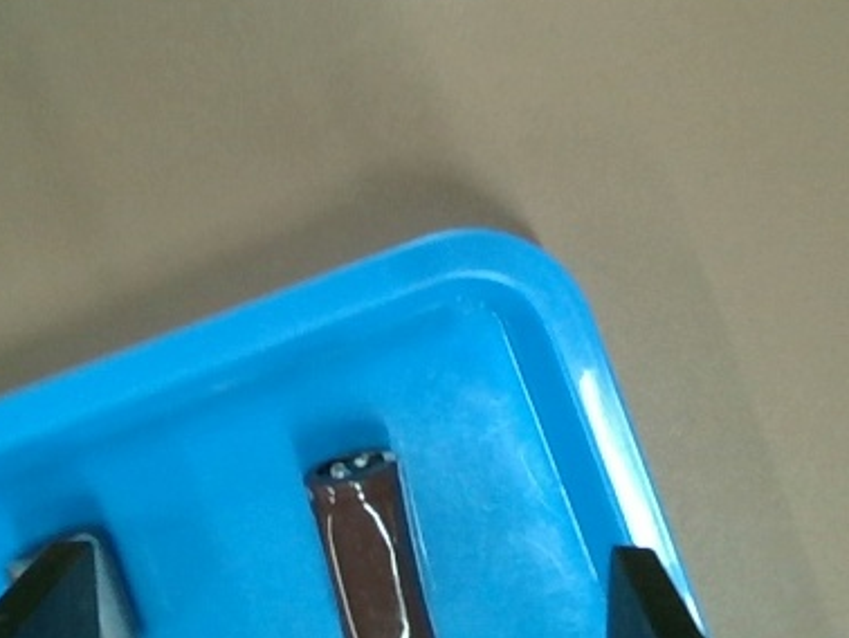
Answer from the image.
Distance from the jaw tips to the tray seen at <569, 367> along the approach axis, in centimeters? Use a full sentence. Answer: For the fingertips to be even with the tray seen at <569, 367>, the arm must advance 8.4 centimeters.
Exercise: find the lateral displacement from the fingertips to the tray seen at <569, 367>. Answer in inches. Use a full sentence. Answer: The left/right displacement of the tray seen at <569, 367> relative to the tool tip is 2.2 inches right.
